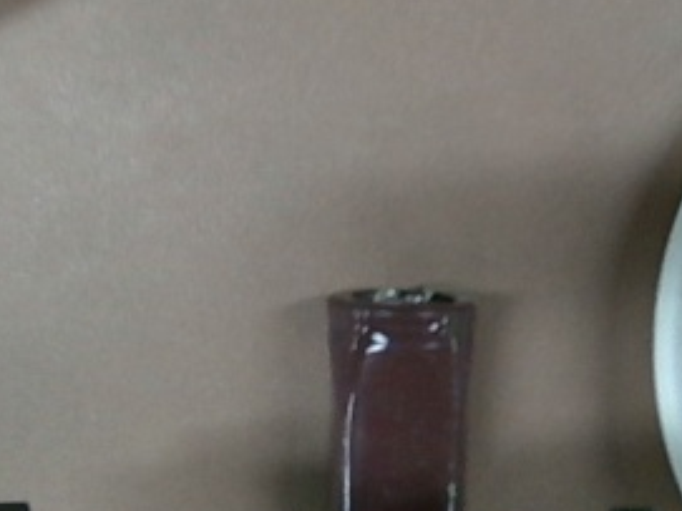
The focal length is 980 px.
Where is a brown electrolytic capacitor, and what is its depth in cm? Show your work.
Pixel: (398, 343)
Edges: (332, 455), (463, 460)
Apparent span = sqrt((463 - 332)^2 + (460 - 455)^2) = 131 px
Real span: about 2.5 cm
Distance = focal length * real span / apparent span = 980 * 2.5 / 131 = 18.7 cm
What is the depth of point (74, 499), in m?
0.210
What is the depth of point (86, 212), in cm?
20.9
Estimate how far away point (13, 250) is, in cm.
21.0
